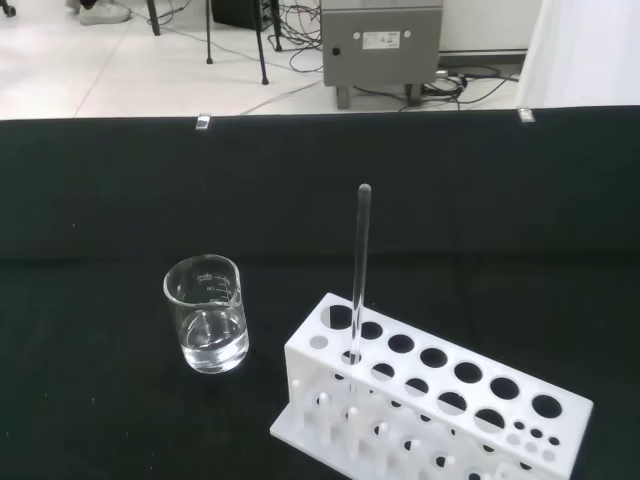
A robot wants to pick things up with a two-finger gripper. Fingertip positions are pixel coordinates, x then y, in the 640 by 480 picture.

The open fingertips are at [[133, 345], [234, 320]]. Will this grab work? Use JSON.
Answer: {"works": false, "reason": "finger_hits_object"}

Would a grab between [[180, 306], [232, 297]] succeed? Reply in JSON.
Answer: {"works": false, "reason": "too_narrow"}

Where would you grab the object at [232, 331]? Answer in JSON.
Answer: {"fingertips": [[157, 313], [253, 291]]}

